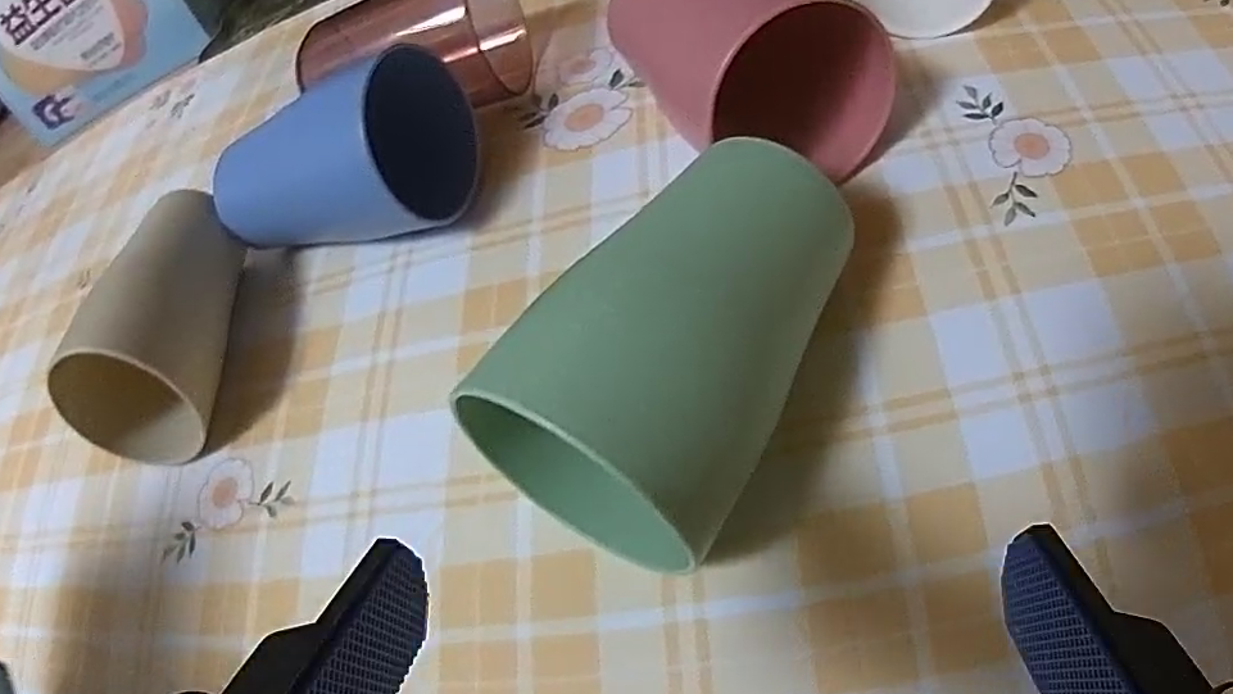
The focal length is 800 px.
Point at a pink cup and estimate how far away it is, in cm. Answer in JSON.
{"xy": [708, 25], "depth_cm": 23.3}
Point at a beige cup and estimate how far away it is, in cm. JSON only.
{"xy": [139, 361], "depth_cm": 22.7}
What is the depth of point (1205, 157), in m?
0.244
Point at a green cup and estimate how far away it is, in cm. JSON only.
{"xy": [630, 400], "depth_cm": 16.5}
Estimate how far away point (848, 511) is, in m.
0.208
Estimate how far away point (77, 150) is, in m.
0.494
